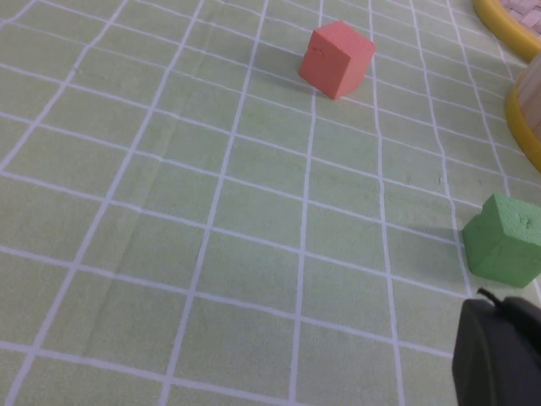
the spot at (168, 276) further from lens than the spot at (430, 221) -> no
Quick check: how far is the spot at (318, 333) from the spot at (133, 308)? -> 3.2 in
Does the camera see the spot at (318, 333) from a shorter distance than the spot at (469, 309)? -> no
